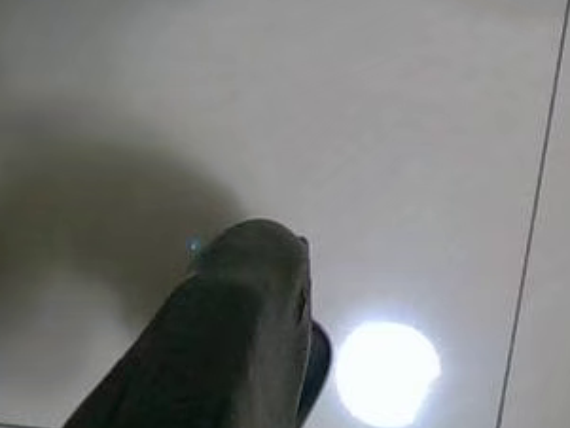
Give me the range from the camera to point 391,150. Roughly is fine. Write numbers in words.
Six hundred eighty-three millimetres.
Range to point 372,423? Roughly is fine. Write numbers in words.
Seven hundred millimetres.
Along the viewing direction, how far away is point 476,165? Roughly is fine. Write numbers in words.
Six hundred eighty-three millimetres.
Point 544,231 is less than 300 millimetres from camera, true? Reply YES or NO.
NO.
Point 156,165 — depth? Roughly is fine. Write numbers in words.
Six hundred eighty-four millimetres.
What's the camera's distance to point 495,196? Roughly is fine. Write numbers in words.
Six hundred eighty-five millimetres.
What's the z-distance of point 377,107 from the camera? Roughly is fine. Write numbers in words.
Six hundred eighty millimetres.
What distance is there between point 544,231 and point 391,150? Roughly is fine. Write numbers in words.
One hundred sixty-three millimetres.
